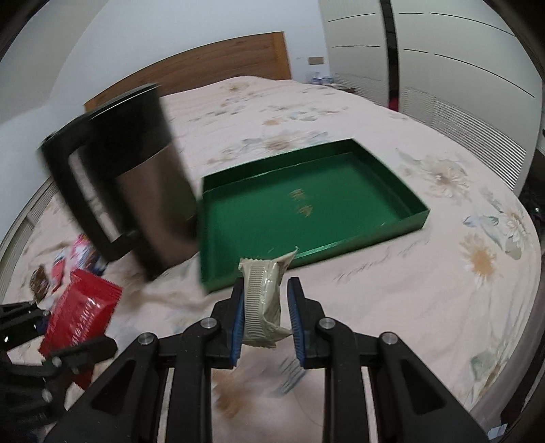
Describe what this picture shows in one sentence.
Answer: Black robotic grippers work over a bed with a pale floral cover, where a green tray lies near a small pale packet and several colourful packets.
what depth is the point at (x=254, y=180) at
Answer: I'd say 0.364 metres.
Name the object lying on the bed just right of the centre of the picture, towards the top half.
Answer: It is a green, shallow rectangular tray or box with a dark rim.
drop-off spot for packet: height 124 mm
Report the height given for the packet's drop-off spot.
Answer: The height given for the drop-off spot is 124 mm.
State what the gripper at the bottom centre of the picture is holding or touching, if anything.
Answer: It appears to be holding a small, crinkled pale beige packet between its black fingers.
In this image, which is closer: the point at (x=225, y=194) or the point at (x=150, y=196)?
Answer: Going with the point at (x=150, y=196).
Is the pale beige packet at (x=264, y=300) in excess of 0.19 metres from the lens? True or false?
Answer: false
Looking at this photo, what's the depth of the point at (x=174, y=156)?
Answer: About 0.225 metres from the camera.
